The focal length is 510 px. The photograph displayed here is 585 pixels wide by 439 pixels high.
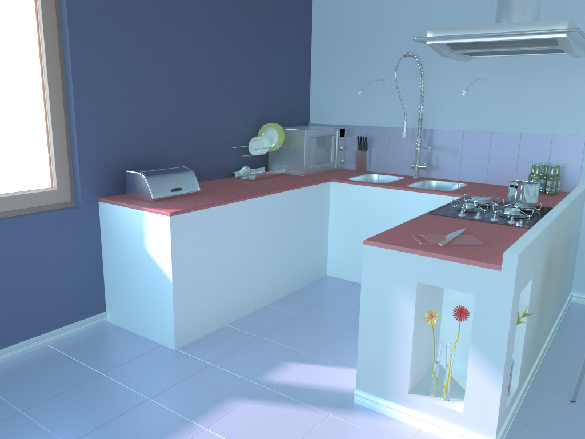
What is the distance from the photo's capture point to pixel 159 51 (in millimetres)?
3072

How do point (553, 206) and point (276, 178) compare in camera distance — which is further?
point (276, 178)

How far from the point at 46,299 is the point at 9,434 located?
844mm

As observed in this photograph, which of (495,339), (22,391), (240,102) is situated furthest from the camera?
(240,102)

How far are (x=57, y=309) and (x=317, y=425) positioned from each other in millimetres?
1586

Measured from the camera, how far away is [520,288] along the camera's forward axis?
6.17ft

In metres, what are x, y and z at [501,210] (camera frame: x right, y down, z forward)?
(1.09, -0.05, 2.65)

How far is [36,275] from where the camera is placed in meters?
2.65

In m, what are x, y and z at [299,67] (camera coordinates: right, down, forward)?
(0.06, -1.27, 4.25)

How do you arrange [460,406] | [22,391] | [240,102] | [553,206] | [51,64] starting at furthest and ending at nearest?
[240,102] > [553,206] > [51,64] > [22,391] > [460,406]

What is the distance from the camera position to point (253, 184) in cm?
346

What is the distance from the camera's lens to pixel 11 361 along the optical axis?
2.56 m

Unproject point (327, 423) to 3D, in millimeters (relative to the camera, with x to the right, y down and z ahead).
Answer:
(147, 851, 2116)

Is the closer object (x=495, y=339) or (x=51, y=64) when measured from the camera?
(x=495, y=339)

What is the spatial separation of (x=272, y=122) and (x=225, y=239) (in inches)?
58.1

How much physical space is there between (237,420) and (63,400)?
0.79m

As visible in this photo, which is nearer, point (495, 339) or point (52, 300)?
point (495, 339)

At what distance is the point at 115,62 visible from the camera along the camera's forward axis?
2840 millimetres

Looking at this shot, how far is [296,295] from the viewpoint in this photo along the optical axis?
11.5 feet

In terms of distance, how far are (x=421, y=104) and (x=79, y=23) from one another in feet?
7.68

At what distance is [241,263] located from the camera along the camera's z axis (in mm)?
3061

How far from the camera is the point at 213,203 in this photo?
9.19 ft

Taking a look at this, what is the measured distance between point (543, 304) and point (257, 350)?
145 cm
